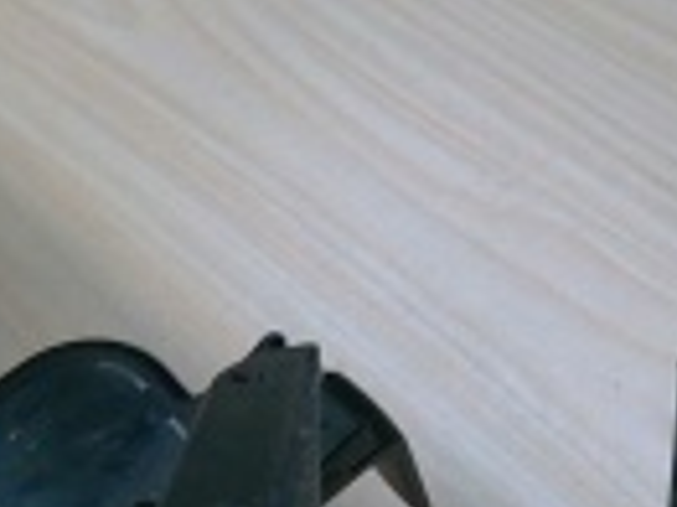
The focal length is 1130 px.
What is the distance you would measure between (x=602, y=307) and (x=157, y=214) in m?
0.122

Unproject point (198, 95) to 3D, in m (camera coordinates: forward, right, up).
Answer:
(0.334, -0.040, 0.045)

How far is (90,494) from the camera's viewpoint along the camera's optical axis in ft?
0.554

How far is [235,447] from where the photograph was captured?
0.274 feet

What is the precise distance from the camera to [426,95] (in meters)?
0.327

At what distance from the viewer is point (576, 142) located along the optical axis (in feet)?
1.025

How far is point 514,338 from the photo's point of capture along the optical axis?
27.9 centimetres

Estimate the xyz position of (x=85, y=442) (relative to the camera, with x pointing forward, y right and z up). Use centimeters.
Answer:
(17.4, -3.9, -2.9)

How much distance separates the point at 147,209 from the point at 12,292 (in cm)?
4.2

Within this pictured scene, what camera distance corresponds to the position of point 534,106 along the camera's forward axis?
1.055ft

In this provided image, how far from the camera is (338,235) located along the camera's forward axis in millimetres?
302

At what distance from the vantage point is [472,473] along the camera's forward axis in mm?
259

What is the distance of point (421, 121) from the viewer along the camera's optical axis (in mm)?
322

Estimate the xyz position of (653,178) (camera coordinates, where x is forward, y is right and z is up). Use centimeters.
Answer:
(30.3, 8.6, 2.0)

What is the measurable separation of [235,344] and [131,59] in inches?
4.17
